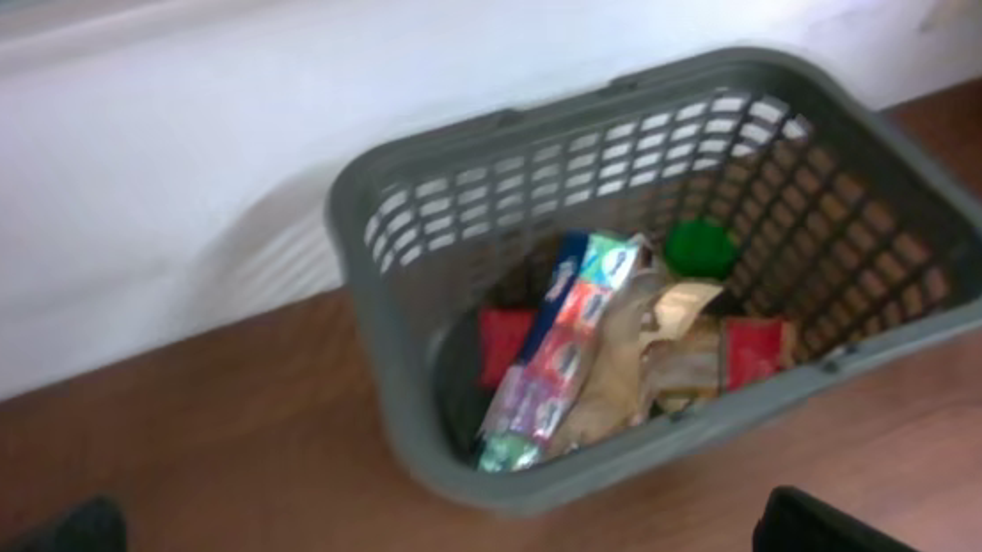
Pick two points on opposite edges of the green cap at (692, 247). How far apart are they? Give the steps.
Real size ≈ 7.4 cm
Edge pixels: (664, 243), (736, 253)
Size in the image = sqrt((736 - 664)^2 + (253 - 243)^2) = 73 px
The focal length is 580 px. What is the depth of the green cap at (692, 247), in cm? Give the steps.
Depth = focal length * real size / size in the image = 580 * 7.4 / 73 = 58.8 cm
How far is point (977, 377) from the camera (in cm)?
62.8
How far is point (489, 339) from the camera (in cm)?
64.4
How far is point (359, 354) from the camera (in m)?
0.690
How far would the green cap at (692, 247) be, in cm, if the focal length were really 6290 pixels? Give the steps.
Depth = focal length * real size / size in the image = 6290 * 7.4 / 73 = 637.6 cm
